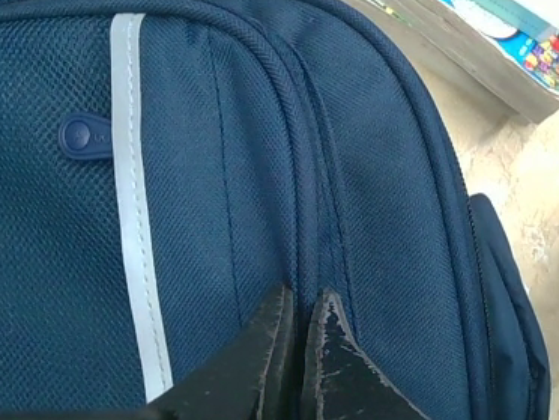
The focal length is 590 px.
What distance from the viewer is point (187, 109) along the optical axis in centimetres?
16.7

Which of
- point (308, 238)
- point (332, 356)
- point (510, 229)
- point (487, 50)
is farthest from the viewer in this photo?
point (510, 229)

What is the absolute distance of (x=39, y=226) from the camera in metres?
0.171

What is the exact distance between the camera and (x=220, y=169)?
164 mm

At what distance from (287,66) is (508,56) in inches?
7.39

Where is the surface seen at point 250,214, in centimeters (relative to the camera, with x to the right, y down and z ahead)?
(-0.8, 0.1, 16.1)

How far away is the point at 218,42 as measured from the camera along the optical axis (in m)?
0.169

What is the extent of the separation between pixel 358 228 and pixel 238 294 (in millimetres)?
38

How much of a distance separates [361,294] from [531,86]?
0.676 ft

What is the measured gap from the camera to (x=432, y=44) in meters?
0.338

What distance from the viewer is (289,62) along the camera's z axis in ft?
0.545

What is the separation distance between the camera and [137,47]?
16.8 centimetres

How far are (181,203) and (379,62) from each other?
0.071m

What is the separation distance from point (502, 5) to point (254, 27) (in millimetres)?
194

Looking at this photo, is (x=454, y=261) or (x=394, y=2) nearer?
(x=454, y=261)

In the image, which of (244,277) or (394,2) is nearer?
(244,277)

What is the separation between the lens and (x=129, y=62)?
16.7 cm

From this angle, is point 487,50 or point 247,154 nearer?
point 247,154

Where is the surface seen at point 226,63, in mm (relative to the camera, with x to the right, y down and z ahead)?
(-15, -41, 168)

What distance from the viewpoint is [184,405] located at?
78mm

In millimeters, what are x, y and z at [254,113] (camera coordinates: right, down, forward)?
(-6, -26, 162)

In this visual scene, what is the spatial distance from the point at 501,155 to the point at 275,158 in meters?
0.244

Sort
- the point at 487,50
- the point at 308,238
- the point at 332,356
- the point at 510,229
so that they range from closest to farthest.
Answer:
1. the point at 332,356
2. the point at 308,238
3. the point at 487,50
4. the point at 510,229
